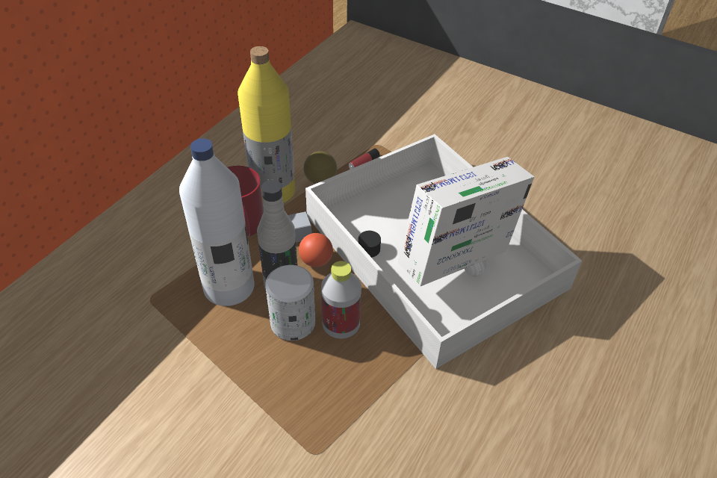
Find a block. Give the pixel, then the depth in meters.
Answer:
(301, 225), 1.198 meters

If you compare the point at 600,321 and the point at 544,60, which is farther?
the point at 544,60

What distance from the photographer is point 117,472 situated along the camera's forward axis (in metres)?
0.92

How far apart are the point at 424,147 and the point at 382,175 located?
106 mm

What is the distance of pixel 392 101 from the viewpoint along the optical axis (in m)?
1.53

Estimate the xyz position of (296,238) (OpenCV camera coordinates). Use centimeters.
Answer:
(-11.3, -0.1, 121.2)

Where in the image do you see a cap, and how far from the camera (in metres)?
(370, 242), 1.181 metres

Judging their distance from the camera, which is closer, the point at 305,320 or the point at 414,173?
the point at 305,320

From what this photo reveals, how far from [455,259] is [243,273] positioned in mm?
350

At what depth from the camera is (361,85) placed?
157.0 cm

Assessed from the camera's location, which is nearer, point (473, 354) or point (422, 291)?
point (473, 354)

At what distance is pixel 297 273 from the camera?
3.366ft

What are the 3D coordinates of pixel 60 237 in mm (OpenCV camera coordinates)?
(-584, -2, 1293)

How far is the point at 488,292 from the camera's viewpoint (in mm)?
1145

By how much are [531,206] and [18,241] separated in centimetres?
96.9

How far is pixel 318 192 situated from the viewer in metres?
1.23

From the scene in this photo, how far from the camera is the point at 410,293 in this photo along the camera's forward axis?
1140 mm

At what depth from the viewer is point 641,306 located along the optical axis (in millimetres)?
1136

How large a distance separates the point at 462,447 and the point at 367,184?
548 millimetres
